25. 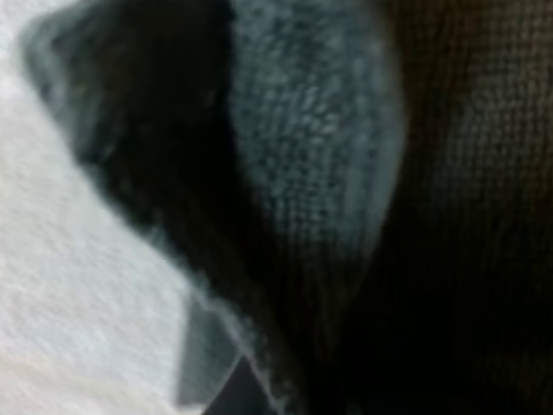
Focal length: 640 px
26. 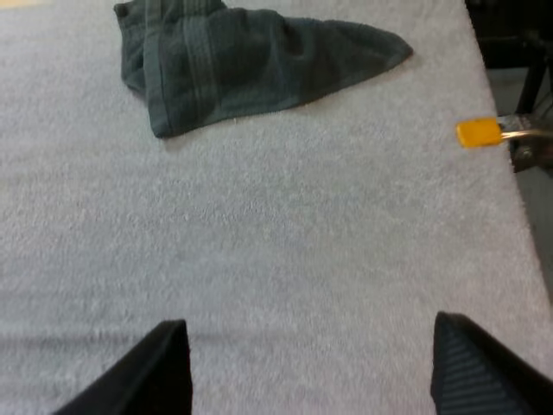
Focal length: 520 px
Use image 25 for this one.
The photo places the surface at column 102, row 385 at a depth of 256 mm.
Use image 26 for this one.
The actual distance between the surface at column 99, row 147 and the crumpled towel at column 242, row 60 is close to 167 mm.
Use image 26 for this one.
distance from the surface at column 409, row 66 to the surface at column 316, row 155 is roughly 143 mm
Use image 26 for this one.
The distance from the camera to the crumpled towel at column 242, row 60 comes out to 519 mm.
